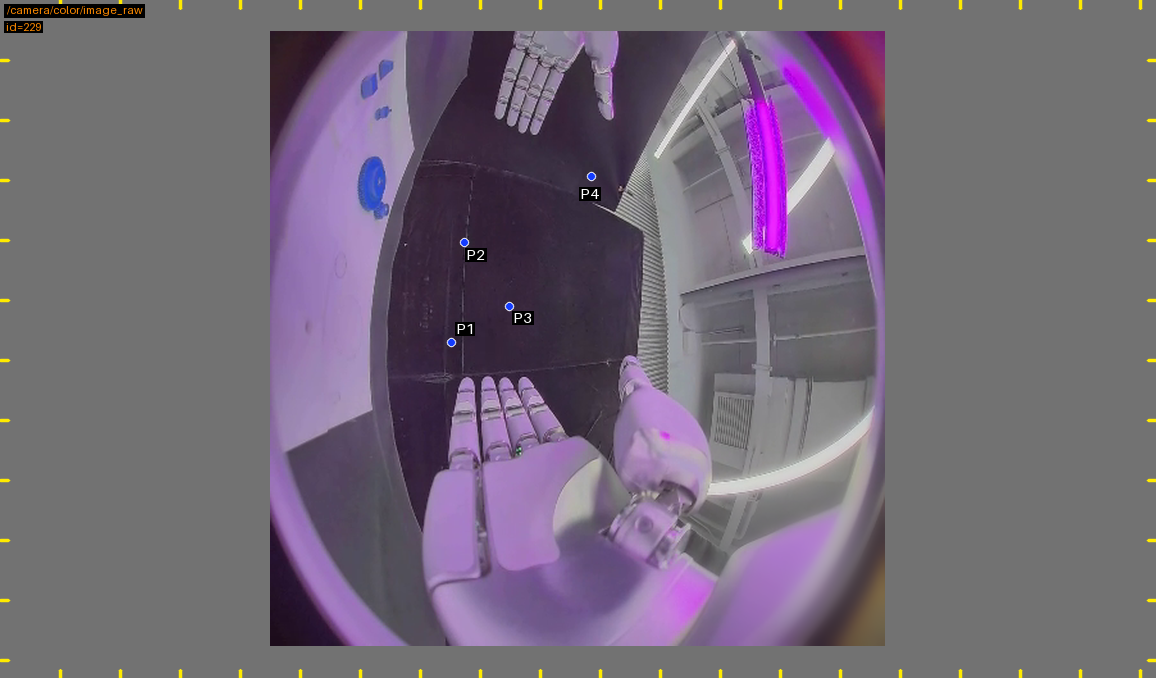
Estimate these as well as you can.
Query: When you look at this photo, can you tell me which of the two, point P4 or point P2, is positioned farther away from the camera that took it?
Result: point P4
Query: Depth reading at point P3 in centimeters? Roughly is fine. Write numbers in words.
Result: seventy-four centimetres
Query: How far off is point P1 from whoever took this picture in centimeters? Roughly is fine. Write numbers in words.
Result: sixty-two centimetres
